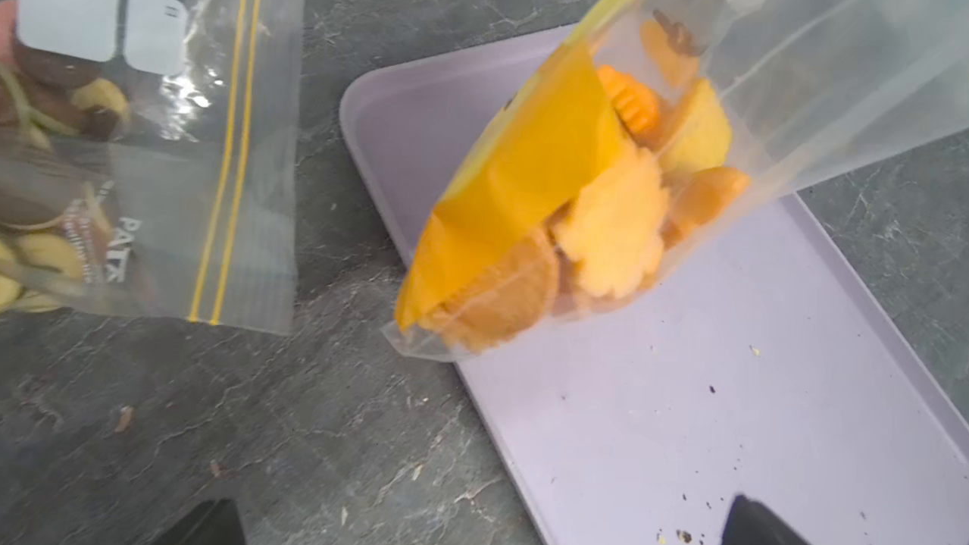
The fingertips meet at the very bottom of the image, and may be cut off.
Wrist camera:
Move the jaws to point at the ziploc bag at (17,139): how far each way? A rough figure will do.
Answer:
Left: 15cm, up: 4cm
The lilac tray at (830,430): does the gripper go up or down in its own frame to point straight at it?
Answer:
Down
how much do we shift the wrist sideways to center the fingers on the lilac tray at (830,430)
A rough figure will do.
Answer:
Right: 20cm
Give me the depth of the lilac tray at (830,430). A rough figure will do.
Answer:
About 29cm
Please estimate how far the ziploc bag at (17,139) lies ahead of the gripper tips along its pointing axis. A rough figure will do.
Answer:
About 10cm
